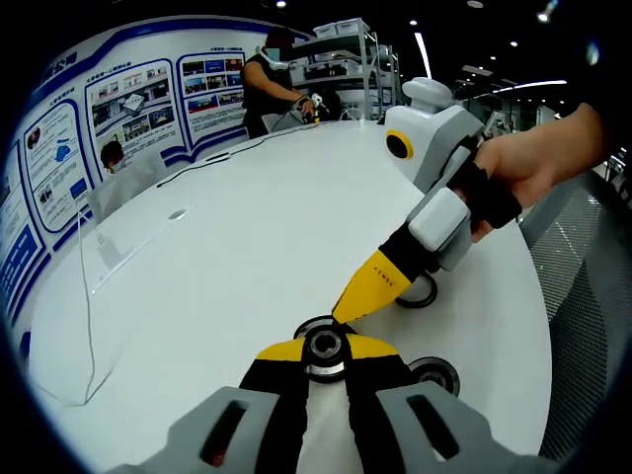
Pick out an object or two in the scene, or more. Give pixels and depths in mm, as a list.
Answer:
- metal wheel [326, 348]: 117 mm

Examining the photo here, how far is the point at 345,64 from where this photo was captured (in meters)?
1.698

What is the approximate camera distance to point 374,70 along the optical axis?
1.994 m

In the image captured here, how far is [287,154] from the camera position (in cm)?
61.4

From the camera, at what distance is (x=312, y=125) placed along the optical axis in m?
1.290

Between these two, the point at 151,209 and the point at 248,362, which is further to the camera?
the point at 151,209

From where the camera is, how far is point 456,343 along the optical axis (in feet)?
0.400

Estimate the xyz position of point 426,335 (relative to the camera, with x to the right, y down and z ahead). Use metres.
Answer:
(0.079, 0.071, 0.134)

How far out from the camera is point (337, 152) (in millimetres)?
570

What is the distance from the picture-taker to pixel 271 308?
0.560 ft

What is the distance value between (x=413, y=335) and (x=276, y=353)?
10.3 cm

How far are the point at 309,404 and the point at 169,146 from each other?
2.290m

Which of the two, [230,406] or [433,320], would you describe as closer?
[230,406]

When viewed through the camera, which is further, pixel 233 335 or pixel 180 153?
pixel 180 153

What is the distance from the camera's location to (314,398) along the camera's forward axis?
108mm

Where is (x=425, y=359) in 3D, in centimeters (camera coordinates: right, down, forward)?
(6.3, 7.3, 10.3)

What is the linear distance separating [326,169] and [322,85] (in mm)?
2507

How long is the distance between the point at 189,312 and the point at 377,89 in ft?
10.286
